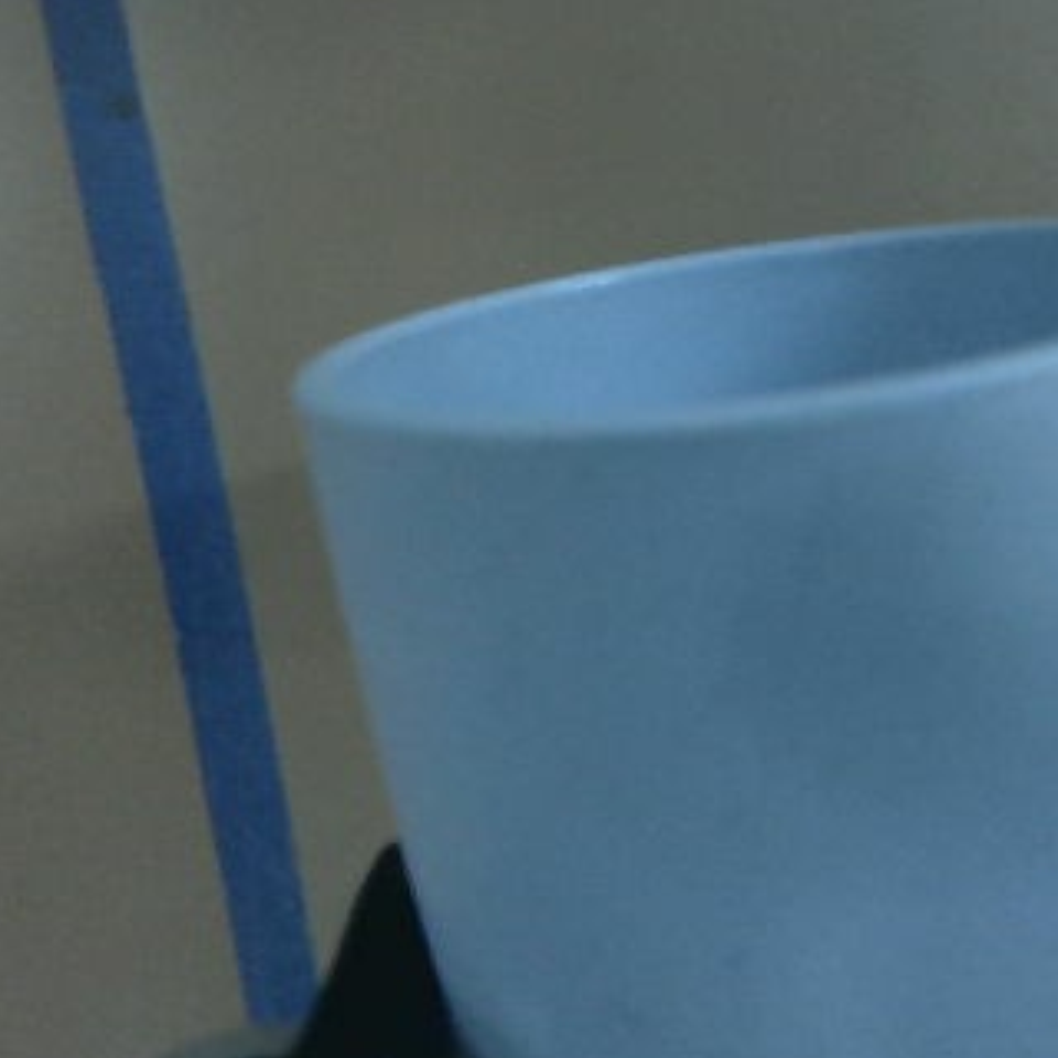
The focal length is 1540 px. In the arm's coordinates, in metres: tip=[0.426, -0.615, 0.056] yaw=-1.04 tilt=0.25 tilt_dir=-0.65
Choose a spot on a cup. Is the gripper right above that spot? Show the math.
Cup: at (814, 590)
Going straight down, the gripper lands at: (835, 898)
Gap right in the image ≈ -0.018 m
Gap up in the image ≈ 0.042 m
Image right, in the arm's axes = (cos(yaw), sin(yaw)) = (cos(-1.04), sin(-1.04)) = (0.506, -0.862)
Image up, in the arm's axes = (-sin(yaw), cos(yaw)) = (0.862, 0.506)
Move = gap right × image right + gap up × image up = -0.018 × (0.506, -0.862) + 0.042 × (0.862, 0.506) = (0.027, 0.037) m
New position = tip + move = (0.426, -0.615) + (0.027, 0.037) = (0.453, -0.578) m
Length of the move = √(0.027² + 0.037²) = 0.046 m
Lined up (within 0.02 m)? 0.046 ≥ 0.02, so no
